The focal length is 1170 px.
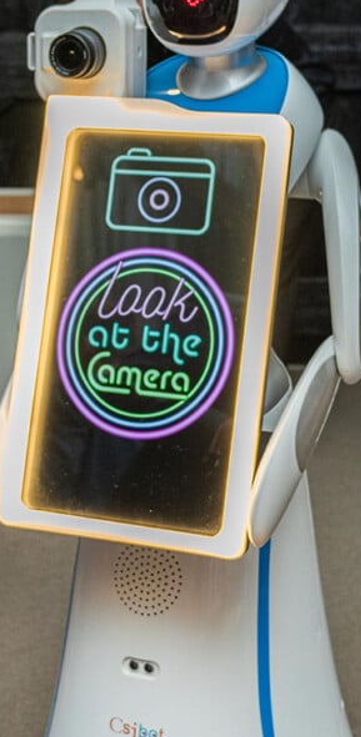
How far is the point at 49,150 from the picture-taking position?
1.34 m

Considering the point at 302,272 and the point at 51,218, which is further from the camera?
the point at 302,272

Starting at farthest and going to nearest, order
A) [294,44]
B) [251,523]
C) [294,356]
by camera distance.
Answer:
[294,356]
[294,44]
[251,523]

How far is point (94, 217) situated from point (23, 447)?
0.90 feet

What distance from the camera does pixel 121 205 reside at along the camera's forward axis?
1.33 meters

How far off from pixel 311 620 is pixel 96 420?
1.41ft

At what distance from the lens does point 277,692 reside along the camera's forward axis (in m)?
1.46

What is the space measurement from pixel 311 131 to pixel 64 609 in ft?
4.49

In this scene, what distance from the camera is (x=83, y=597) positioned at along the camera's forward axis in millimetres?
1489

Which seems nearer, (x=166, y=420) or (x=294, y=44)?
(x=166, y=420)

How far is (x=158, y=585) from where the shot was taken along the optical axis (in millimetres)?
1428

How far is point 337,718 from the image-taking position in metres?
1.57

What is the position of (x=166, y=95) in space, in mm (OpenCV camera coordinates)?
(-16, -328, 1394)

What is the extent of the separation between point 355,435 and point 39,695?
168cm

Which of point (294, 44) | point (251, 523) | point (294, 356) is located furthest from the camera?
point (294, 356)

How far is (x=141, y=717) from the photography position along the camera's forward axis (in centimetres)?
144

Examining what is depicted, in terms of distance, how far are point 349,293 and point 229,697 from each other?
1.68 ft

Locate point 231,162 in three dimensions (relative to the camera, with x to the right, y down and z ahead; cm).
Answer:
(6, -23, 129)

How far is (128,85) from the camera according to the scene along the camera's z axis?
1343 millimetres

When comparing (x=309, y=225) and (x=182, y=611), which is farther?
(x=309, y=225)

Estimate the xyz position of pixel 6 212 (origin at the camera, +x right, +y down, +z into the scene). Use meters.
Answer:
(-0.45, -0.40, 3.01)

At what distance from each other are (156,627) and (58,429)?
29 cm

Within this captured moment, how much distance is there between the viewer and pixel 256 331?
4.21ft
